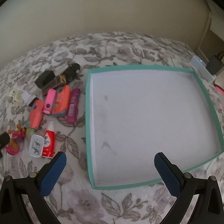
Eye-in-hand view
Operator: Estimate the camera's range to the white tin at pixel <36, 145>.
A. 76 mm B. 147 mm
Robot: B
Operator: Determine whether the surface at <33, 113> or the floral blanket at pixel <76, 198> is closer to the camera.
A. the floral blanket at pixel <76, 198> B. the surface at <33, 113>
Robot: A
Operator: I need to know: is the purple tube at pixel <73, 105> nearer the camera than the surface at <89, 201> is?
A. Yes B. No
Robot: B
Operator: Is the surface at <83, 171> in front of the surface at <41, 123>, as seen from the camera?
A. Yes B. No
Robot: A
Operator: The surface at <179, 136> — depth?
A. 173 mm B. 84 mm C. 356 mm
Robot: A
Operator: What depth does the camera see the surface at <95, 122> at?
A. 80 mm B. 194 mm C. 124 mm
Robot: B
Operator: Please report the distance between the lens and the surface at <133, 207>.
A. 122 mm B. 199 mm
Robot: A
